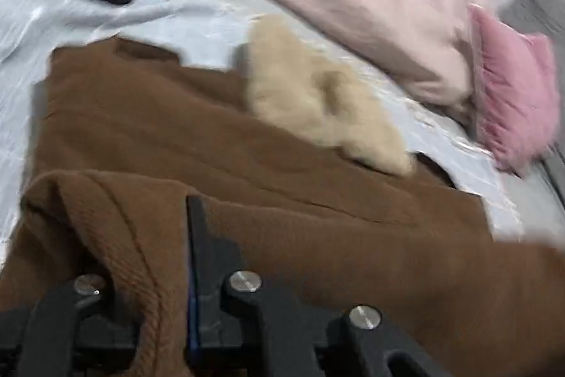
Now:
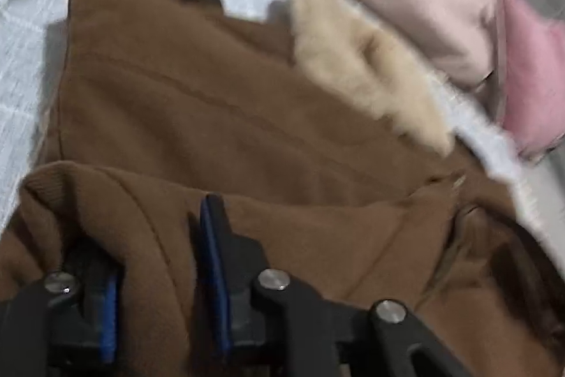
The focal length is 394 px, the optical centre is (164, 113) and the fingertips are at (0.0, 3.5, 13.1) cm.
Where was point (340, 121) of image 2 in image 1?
[285, 153]
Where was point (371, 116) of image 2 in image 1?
[321, 146]
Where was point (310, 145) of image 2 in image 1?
[251, 173]
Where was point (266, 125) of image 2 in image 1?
[209, 161]
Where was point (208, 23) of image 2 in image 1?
[162, 78]
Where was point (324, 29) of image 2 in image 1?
[276, 71]
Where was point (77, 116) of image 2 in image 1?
[52, 161]
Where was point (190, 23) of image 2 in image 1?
[146, 80]
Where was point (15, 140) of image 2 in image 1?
[9, 176]
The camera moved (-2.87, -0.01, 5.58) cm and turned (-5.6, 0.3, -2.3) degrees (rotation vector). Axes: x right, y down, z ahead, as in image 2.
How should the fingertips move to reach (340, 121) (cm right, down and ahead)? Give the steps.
In image 1: (285, 153)
Lens distortion: too large to triangulate
Depth by eye ≈ 26.1 cm
Right of the camera ≈ 12.5 cm
Down from the camera ≈ 0.6 cm
Offset = (right, down, depth) - fingertips = (12.5, 0.6, 26.1) - (0.0, 3.5, 13.1) = (12.5, -2.9, 13.0) cm
Would closing now pinch that exact spot? no
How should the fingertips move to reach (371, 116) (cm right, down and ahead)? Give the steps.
In image 1: (321, 146)
Lens distortion: too large to triangulate
Depth by eye ≈ 30.3 cm
Right of the camera ≈ 17.7 cm
Down from the camera ≈ 0.2 cm
Offset = (right, down, depth) - fingertips = (17.7, 0.2, 30.3) - (0.0, 3.5, 13.1) = (17.7, -3.3, 17.2) cm
Would closing now pinch that exact spot? no
